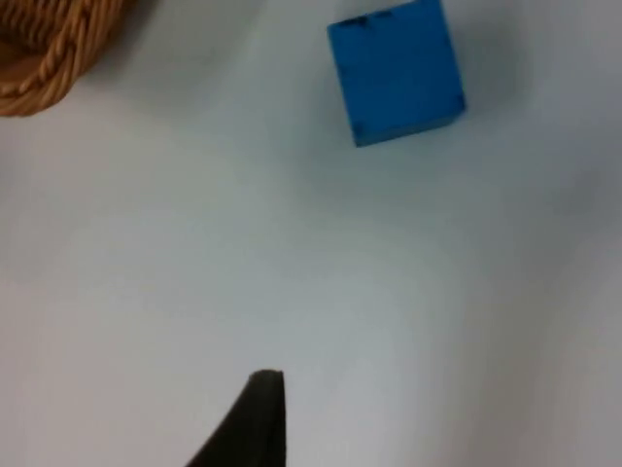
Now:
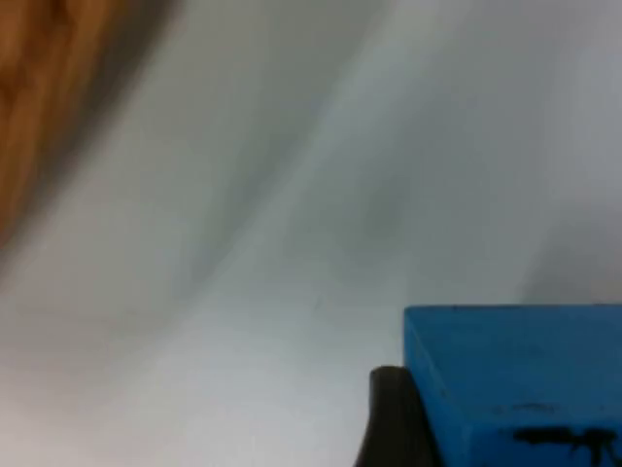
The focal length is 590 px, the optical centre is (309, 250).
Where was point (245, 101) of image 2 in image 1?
out of view
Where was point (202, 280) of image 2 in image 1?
[257, 25]
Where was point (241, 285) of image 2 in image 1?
[280, 25]
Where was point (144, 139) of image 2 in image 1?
out of view
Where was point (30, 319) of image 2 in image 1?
[163, 63]
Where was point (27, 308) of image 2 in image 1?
[161, 56]
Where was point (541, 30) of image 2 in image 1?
out of view
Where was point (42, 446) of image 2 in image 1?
[178, 139]
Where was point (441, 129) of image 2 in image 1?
out of view
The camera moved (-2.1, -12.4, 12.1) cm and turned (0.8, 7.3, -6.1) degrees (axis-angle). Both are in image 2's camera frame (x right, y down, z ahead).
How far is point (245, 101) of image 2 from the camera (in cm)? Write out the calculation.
In image 1: out of view, so can't triangulate
Estimated depth ≈ 17.2 cm
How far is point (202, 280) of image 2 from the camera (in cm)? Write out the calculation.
In image 1: (257, 25)
Lens distortion: small
Without the rotation = (257, 25) rotated by (-0.8, -7.3, 6.1) degrees = (205, 22)
Parallax in y = 22 - 280 = -258 px
Pixels from centre = 22 - 250 = -228 px
Depth = (focal length * move down - pixels from centre * move ahead) / parallax = (590 * (-12.4) - (-228) * 12.1) / (-258) = (-7316 - (-2758.8)) / (-258) = -4557.2 / (-258) = 17.7 cm
